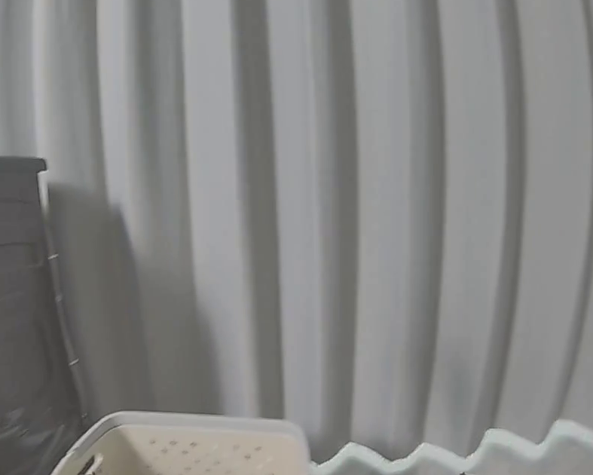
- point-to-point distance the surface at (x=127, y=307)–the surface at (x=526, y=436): 116.2 cm.
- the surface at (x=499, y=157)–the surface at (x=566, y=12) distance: 40.5 cm.
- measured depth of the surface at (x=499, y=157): 81.5 cm.
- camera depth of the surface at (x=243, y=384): 93.3 cm.
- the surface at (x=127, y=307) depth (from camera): 94.5 cm.
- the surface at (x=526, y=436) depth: 94.1 cm.
